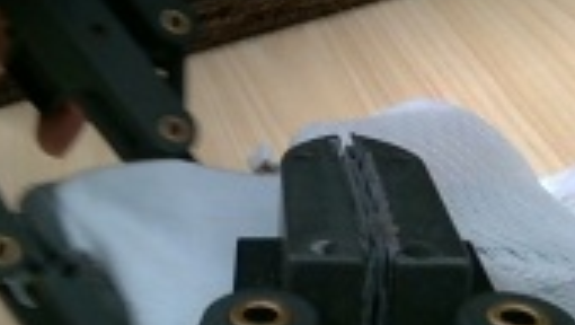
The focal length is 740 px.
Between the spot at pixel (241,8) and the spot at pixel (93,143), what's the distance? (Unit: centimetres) About 8.9 cm.
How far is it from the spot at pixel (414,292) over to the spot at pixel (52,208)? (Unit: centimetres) 8.1 cm or so.
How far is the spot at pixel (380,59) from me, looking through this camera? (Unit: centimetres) The depth is 32.2 cm.
